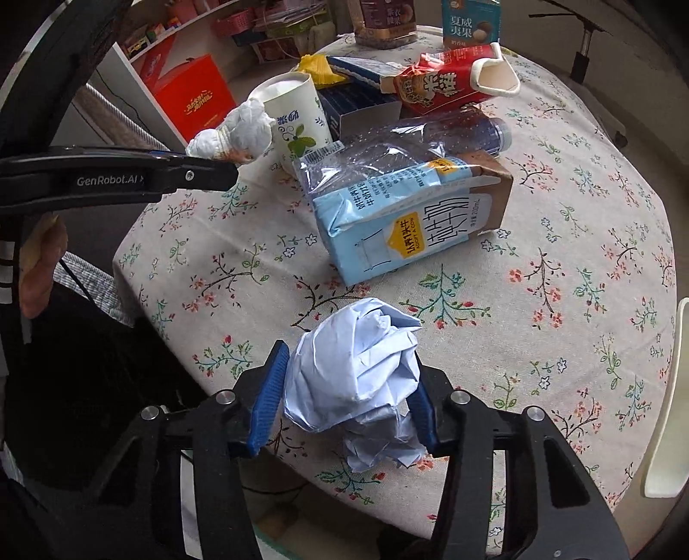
true distance the spot at (337, 382) to the spot at (346, 404) ... 8 mm
true distance the spot at (401, 283) to the spot at (239, 342) ... 119 mm
true distance the spot at (436, 91) to the spot at (448, 322) ... 159 mm
distance from camera to the spot at (239, 342) ... 174 mm
closer one (the spot at (327, 286), the spot at (346, 404)) ... the spot at (346, 404)
estimated depth of the spot at (401, 283) ... 169 mm
farther from lens, the spot at (337, 382) or the spot at (448, 322) ... the spot at (448, 322)
